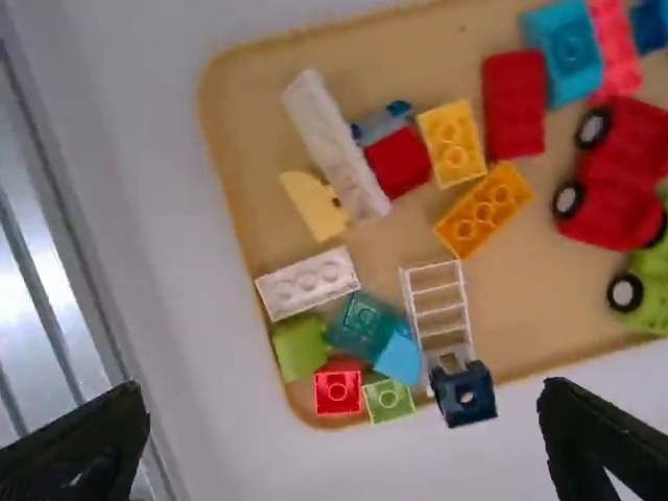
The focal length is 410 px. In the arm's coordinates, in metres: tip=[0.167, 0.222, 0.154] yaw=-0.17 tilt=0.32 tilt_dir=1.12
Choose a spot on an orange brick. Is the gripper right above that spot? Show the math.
Orange brick: at (485, 209)
Going straight down, the gripper lands at: (319, 265)
Error right in the picture ≈ 0.108 m
Error up in the picture ≈ 0.036 m
Picture right, in the arm's axes = (cos(yaw), sin(yaw)) = (cos(-0.17), sin(-0.17)) = (0.986, -0.169)
Picture up, in the arm's axes = (-sin(yaw), cos(yaw)) = (0.169, 0.986)
Move = error right × picture right + error up × picture up = 0.108 × (0.986, -0.169) + 0.036 × (0.169, 0.986) = (0.113, 0.017) m
New position = tip + move = (0.167, 0.222) + (0.113, 0.017) = (0.280, 0.239) m
Distance to move = √(0.113² + 0.017²) = 0.114 m
Lined up (within 0.02 m)? 0.114 ≥ 0.02, so no
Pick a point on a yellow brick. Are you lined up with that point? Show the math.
Yellow brick: at (451, 144)
Going straight down, the gripper lands at: (319, 265)
Error right in the picture ≈ 0.083 m
Error up in the picture ≈ 0.077 m
Picture right, in the arm's axes = (cos(yaw), sin(yaw)) = (cos(-0.17), sin(-0.17)) = (0.986, -0.169)
Picture up, in the arm's axes = (-sin(yaw), cos(yaw)) = (0.169, 0.986)
Move = error right × picture right + error up × picture up = 0.083 × (0.986, -0.169) + 0.077 × (0.169, 0.986) = (0.095, 0.062) m
New position = tip + move = (0.167, 0.222) + (0.095, 0.062) = (0.262, 0.284) m
Distance to move = √(0.095² + 0.062²) = 0.113 m
Lined up (within 0.02 m)? 0.113 ≥ 0.02, so no
